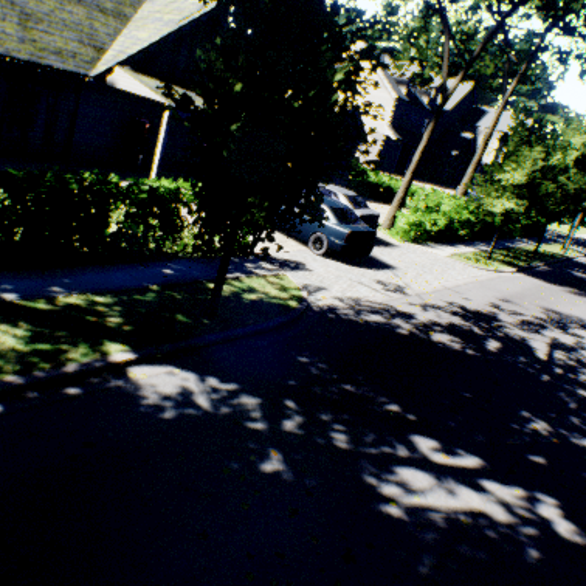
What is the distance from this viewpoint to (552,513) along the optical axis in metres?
7.16

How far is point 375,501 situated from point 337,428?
4.24 feet

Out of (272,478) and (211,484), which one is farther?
(272,478)

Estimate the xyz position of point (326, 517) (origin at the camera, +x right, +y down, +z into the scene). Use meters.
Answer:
(0.33, 2.38, 5.78)

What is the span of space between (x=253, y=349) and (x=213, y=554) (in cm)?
420

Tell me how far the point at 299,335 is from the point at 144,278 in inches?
132

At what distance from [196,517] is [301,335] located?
16.6 feet

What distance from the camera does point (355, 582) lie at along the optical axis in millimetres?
5145

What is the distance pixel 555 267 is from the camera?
89.2ft

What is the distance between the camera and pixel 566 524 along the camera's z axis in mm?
7042

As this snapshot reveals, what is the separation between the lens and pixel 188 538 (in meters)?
4.95

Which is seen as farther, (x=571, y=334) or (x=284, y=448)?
(x=571, y=334)

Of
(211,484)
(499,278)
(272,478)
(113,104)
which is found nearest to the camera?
(211,484)

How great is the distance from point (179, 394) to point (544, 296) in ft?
54.4

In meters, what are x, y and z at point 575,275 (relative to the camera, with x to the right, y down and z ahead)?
(14.15, -1.08, 26.51)

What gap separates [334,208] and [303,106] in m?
9.21

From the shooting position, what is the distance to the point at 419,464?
285 inches

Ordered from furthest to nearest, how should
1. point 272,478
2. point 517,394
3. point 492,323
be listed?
point 492,323, point 517,394, point 272,478

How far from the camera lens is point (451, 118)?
54.4m

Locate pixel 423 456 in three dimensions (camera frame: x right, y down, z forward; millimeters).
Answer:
(1776, 2212, 7433)

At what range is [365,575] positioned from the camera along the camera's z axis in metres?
5.25

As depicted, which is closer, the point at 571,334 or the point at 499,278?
the point at 571,334

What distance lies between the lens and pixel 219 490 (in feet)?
18.4
